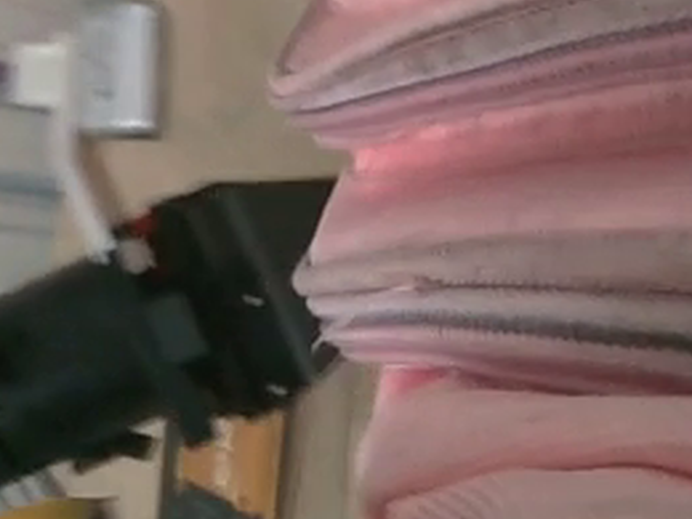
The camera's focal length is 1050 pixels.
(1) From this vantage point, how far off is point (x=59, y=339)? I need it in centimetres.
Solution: 29.7 cm.
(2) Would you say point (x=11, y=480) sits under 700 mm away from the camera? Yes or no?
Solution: Yes.
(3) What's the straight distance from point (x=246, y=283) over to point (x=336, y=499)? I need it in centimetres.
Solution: 18.3 cm.
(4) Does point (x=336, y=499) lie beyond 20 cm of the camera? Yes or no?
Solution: Yes.
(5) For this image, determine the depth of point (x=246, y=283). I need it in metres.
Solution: 0.290 m.
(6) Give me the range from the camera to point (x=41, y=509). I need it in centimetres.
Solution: 8.8 cm.
